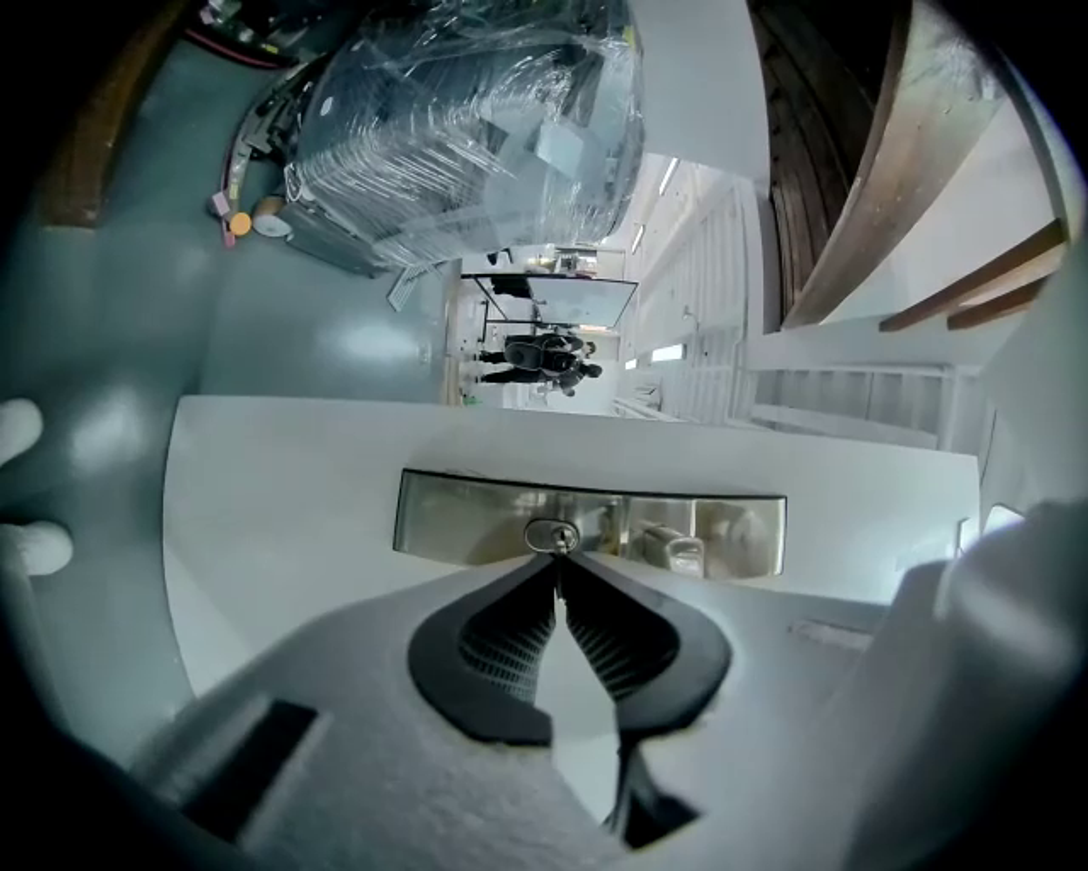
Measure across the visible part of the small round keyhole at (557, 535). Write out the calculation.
Physical size ≈ 3.7 cm
Edges: (524, 535), (580, 535)
Size in the image = 580 - 524 = 56 px
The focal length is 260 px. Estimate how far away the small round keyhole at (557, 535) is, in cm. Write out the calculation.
Distance = focal length * physical size / size in the image = 260 * 3.7 / 56 = 17.2 cm
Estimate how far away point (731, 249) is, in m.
1.84
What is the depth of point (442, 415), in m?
0.19
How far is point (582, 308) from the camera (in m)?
2.36
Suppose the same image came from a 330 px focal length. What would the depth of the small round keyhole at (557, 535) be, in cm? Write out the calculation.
Distance = focal length * physical size / size in the image = 330 * 3.7 / 56 = 21.8 cm
